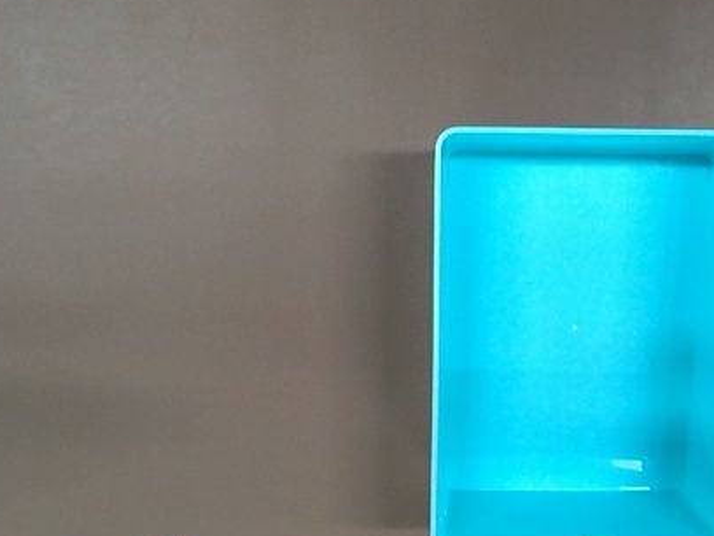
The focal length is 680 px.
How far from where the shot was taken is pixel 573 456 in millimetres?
578

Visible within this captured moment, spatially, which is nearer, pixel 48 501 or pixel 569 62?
pixel 569 62

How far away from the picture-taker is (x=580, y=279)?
1.837 ft

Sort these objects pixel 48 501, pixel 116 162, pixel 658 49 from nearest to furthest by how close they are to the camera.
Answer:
pixel 658 49
pixel 116 162
pixel 48 501

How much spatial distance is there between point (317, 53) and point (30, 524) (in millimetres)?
496

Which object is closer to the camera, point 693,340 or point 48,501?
point 693,340

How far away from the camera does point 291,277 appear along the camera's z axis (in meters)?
0.59

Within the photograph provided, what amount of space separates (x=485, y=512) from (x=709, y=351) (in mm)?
230

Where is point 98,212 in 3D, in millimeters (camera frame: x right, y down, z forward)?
(-215, -45, 597)

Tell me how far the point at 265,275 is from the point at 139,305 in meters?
0.11

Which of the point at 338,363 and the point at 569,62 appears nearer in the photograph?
the point at 569,62

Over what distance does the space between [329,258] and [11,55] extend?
0.996 ft

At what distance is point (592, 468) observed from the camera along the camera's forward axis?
0.58 m

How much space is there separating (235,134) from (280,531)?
13.96 inches

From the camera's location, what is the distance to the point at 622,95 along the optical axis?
0.54m

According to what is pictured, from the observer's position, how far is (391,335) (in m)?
0.58

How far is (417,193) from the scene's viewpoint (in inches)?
22.32

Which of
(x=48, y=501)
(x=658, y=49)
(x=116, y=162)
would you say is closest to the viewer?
(x=658, y=49)

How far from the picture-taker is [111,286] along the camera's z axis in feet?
1.98

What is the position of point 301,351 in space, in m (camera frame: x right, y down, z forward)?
(-0.047, 0.073, 0.594)

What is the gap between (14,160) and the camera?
1.966 ft

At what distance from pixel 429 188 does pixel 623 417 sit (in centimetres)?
26.3

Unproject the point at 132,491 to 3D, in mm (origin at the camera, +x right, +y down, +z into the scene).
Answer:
(-204, 204, 627)
